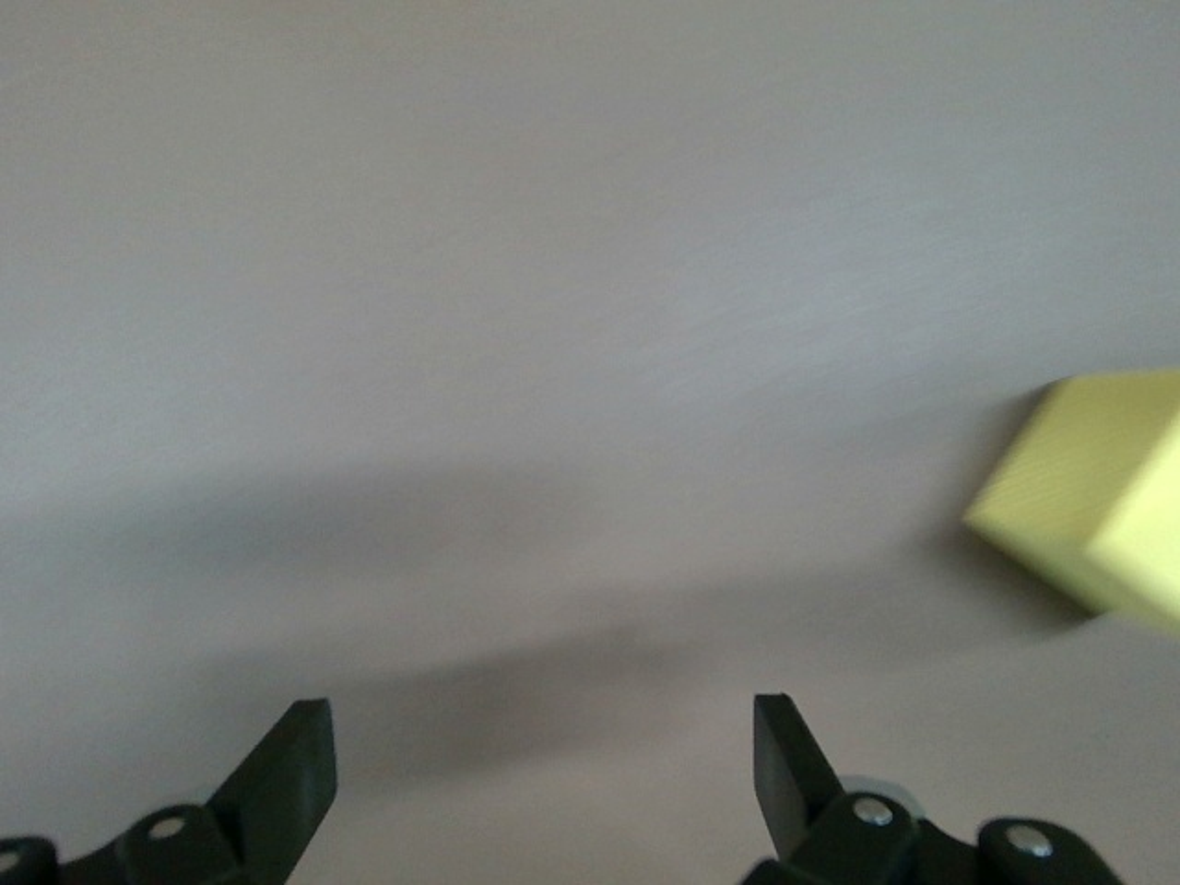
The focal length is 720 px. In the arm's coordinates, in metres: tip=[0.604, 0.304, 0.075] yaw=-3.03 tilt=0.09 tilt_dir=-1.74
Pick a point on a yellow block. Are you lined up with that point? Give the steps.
Yellow block: at (1079, 498)
Spot straight below the gripper: (554, 612)
Gap right in the image ≈ 0.151 m
Gap up in the image ≈ 0.041 m
Image right, in the arm's axes = (cos(yaw), sin(yaw)) = (cos(-3.03), sin(-3.03)) = (-0.994, -0.111)
Image up, in the arm's axes = (-sin(yaw), cos(yaw)) = (0.111, -0.994)
Move = gap right * image right + gap up * image up = 0.151 * (-0.994, -0.111) + 0.041 * (0.111, -0.994) = (-0.146, -0.058) m
New position = tip + move = (0.604, 0.304) + (-0.146, -0.058) = (0.458, 0.246) m
Length of the move = sqrt((-0.146)^2 + (-0.058)^2) = 0.157 m
Lined up (within 0.02 m)? 0.157 >= 0.02, so no
